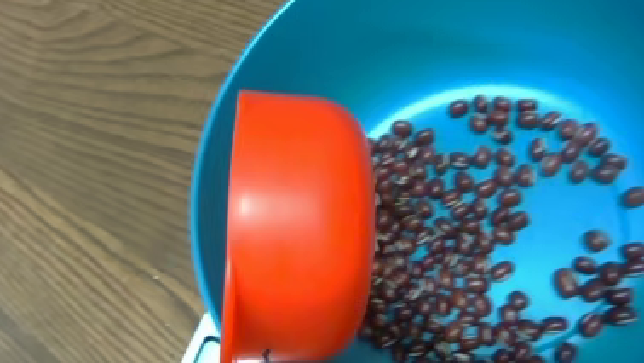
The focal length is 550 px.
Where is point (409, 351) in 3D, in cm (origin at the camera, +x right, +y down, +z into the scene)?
(3.1, 6.1, 19.9)

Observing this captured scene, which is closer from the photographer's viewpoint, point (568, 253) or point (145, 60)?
point (568, 253)

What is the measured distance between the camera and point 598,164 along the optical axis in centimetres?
20.4

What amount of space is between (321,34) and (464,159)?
0.07 meters

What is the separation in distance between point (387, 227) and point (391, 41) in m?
0.07

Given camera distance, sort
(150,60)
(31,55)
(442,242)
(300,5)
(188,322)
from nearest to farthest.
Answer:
(300,5), (442,242), (188,322), (150,60), (31,55)

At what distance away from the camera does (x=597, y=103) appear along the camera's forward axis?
204mm

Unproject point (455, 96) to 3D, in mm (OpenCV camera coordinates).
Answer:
(50, -32, 225)

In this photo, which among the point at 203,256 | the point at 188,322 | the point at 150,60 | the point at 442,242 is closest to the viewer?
the point at 203,256

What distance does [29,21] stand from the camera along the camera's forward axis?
0.38 m

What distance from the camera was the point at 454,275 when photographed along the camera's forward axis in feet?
0.68

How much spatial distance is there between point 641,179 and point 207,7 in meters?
0.25

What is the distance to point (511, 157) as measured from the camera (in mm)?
213

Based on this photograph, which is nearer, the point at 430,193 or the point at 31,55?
the point at 430,193

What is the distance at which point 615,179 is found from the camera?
20.2cm

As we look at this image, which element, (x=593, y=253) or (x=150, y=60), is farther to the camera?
(x=150, y=60)

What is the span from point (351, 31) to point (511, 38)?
56 mm

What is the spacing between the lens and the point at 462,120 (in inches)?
8.80

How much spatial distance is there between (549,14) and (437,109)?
50mm

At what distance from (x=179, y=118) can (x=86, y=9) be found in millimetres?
126

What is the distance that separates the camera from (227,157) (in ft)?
0.62

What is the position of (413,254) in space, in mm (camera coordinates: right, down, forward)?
(33, 28, 213)

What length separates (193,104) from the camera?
0.32m
